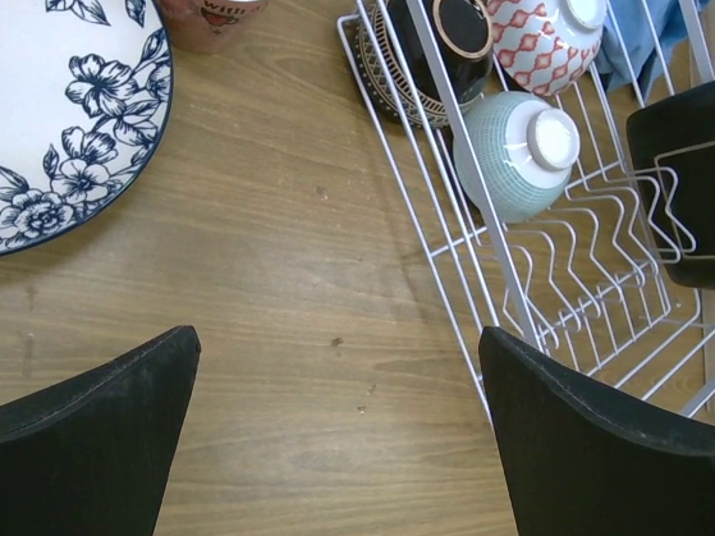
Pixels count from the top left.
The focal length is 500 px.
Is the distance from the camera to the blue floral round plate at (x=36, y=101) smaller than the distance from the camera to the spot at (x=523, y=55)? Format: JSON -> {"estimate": true}
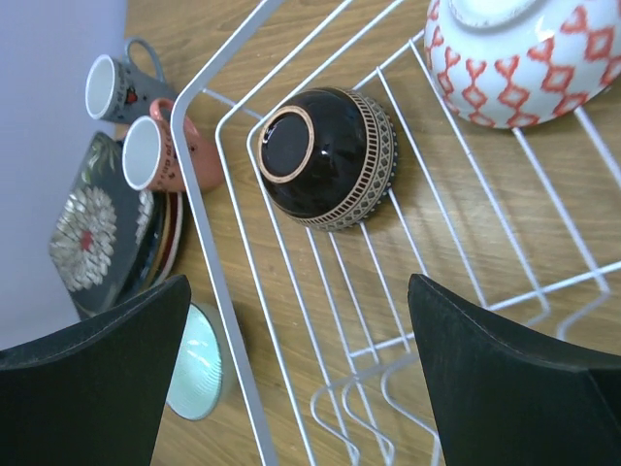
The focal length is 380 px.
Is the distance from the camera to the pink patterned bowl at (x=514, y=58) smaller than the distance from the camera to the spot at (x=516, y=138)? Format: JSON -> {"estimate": true}
